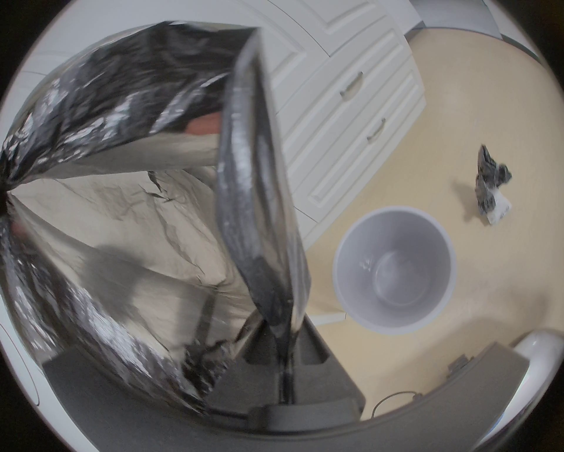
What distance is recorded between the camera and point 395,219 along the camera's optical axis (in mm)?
271

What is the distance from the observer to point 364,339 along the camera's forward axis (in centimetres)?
37.4

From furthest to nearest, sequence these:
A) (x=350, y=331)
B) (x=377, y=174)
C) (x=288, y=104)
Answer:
(x=377, y=174) → (x=350, y=331) → (x=288, y=104)

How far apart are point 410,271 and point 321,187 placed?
1.257 ft

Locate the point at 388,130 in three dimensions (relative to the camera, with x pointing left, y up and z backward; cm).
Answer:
(-40.3, 35.9, -43.8)

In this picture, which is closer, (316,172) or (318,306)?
(316,172)

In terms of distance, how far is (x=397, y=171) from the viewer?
48.3cm

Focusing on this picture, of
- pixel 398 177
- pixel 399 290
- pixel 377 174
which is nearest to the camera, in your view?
pixel 399 290

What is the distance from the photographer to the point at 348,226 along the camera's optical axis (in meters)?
0.577

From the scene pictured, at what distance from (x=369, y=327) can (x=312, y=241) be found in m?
0.460

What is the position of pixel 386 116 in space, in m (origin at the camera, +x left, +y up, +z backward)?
(-0.373, 0.388, -0.400)

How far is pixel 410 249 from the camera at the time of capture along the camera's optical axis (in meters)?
0.340

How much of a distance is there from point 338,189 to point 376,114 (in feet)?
0.988

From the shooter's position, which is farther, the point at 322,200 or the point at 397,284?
the point at 322,200

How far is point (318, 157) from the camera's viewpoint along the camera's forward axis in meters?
0.424

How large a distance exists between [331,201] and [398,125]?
42.6cm

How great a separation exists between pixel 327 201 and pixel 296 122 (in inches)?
11.61

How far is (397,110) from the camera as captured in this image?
0.394 meters

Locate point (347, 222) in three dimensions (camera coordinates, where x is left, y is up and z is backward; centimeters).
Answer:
(-26.7, 1.4, -58.9)

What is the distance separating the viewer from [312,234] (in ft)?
2.051

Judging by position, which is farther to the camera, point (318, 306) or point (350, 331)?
point (318, 306)

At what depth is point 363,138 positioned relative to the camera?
43.0 centimetres

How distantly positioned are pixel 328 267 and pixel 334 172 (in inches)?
14.01
